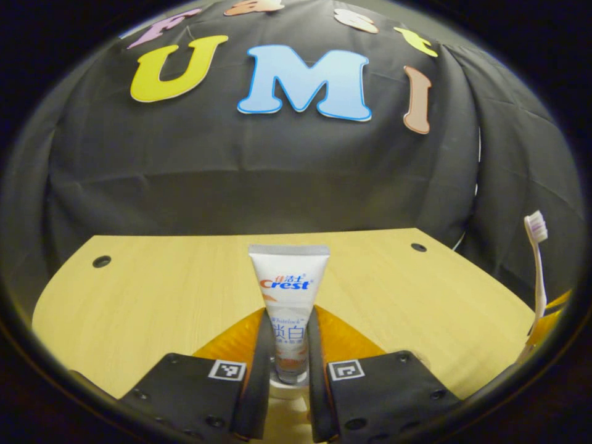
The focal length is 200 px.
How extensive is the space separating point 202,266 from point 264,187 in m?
0.276

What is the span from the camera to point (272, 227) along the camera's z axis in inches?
22.52

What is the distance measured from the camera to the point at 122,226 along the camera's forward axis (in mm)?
455

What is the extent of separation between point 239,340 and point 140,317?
0.289 metres

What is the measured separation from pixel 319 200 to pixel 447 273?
448mm

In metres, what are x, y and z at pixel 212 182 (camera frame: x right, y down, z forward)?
(-0.217, -0.117, 0.474)

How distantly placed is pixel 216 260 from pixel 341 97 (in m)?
0.580

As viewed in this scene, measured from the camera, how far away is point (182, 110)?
37.2cm

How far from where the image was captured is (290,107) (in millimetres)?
434

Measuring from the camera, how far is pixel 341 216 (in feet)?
1.965

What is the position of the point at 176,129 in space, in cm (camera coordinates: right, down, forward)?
(-30.7, -27.6, 38.8)

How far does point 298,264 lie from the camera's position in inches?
3.47

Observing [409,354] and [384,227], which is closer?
[409,354]

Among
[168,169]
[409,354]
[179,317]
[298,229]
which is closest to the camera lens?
[409,354]

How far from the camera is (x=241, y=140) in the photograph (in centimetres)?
44.4

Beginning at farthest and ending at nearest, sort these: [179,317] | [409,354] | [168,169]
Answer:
[168,169], [179,317], [409,354]

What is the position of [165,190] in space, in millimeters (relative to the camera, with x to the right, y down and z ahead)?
(-356, -102, 450)

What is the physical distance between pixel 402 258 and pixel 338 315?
0.304 metres

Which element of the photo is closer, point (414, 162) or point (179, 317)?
point (179, 317)

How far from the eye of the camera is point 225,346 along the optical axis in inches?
2.96

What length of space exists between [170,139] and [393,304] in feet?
2.218

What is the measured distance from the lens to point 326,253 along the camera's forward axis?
0.089 meters
